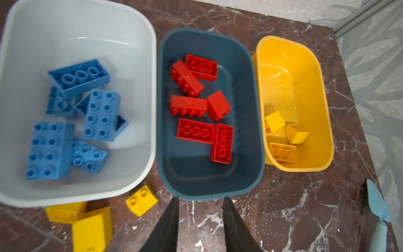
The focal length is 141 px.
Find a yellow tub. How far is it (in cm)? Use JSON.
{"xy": [304, 168], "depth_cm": 24.4}
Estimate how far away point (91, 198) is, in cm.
15.3
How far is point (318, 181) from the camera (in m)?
0.33
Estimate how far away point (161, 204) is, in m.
0.23
